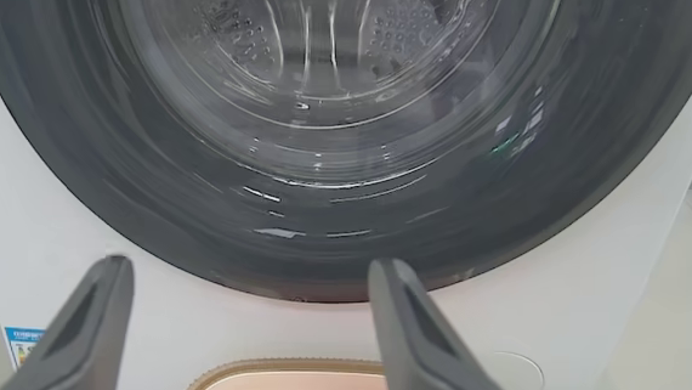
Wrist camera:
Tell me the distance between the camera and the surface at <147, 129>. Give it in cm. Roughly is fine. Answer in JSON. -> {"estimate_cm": 42}
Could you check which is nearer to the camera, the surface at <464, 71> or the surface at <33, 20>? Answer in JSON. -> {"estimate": "surface at <33, 20>"}
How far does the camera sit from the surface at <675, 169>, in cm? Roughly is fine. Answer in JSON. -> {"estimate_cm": 49}
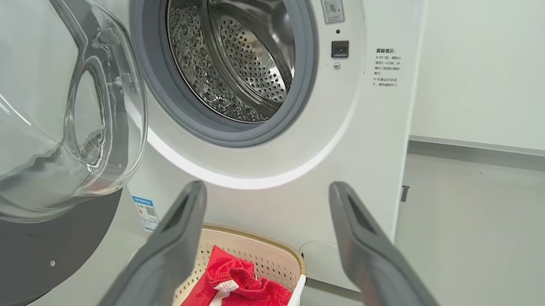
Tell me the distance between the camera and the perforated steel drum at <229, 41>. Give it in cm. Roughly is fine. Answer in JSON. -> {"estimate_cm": 90}
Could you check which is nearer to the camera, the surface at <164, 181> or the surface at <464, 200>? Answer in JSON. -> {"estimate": "surface at <164, 181>"}
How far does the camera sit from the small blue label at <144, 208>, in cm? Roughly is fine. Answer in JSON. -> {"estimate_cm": 72}
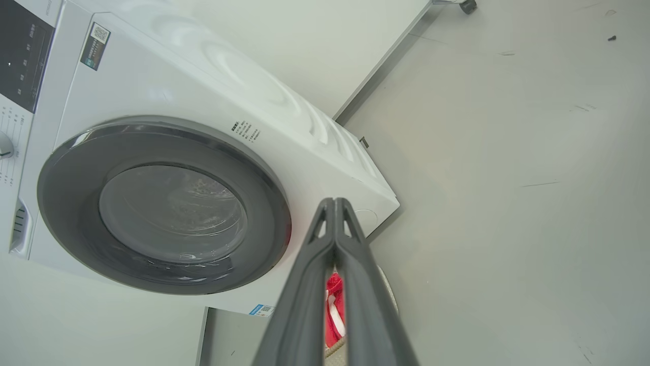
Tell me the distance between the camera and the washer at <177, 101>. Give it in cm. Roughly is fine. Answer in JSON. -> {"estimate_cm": 41}
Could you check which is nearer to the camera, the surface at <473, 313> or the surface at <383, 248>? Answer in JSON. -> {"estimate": "surface at <473, 313>"}
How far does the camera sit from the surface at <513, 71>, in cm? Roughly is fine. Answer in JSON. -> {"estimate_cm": 61}
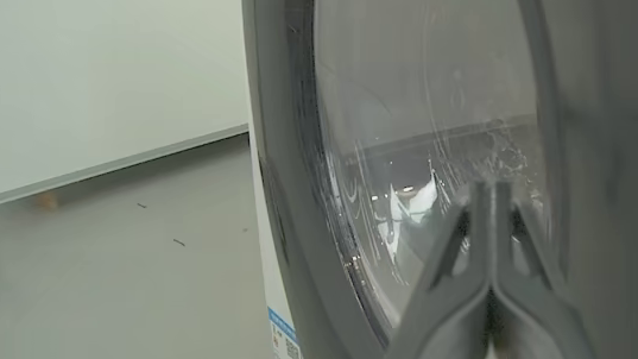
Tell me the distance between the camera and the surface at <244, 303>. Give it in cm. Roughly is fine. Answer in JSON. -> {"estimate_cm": 92}
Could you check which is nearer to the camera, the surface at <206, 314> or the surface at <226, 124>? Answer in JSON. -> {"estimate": "surface at <206, 314>"}
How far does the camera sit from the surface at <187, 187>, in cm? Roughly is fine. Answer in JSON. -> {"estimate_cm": 128}
